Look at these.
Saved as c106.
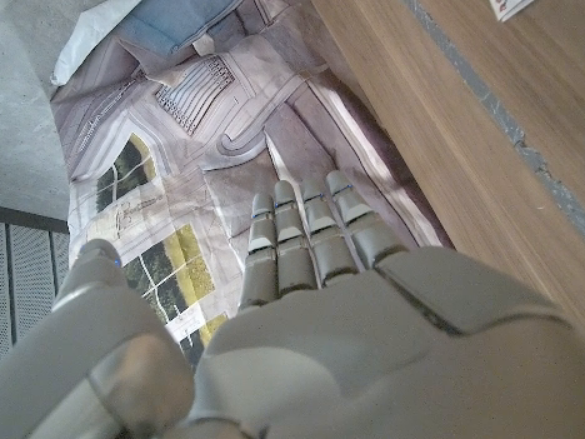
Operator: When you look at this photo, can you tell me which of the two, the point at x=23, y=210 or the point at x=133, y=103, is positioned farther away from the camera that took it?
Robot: the point at x=23, y=210
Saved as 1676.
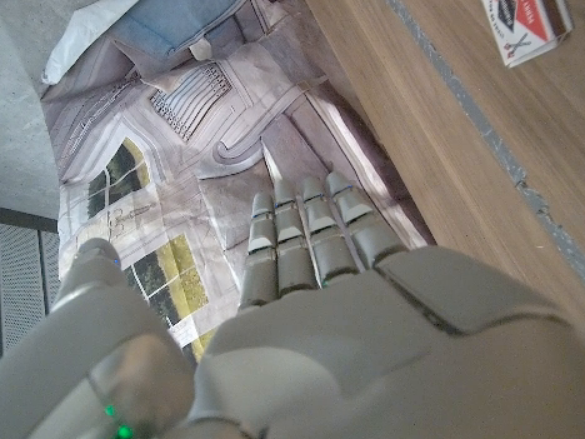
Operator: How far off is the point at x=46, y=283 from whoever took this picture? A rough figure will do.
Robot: around 124 cm
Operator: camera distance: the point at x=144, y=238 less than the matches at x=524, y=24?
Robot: nope
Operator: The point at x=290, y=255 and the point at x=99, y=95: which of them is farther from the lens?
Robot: the point at x=99, y=95
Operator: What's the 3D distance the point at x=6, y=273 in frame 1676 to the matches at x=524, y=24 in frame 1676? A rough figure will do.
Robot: around 171 cm
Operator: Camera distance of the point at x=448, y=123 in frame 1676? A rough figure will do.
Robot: around 31 cm
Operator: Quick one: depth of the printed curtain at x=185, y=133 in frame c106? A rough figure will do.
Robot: around 69 cm
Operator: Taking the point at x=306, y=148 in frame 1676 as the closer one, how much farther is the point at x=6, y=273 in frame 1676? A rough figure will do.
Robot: around 51 cm
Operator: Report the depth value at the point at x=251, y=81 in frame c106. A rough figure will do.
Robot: around 61 cm
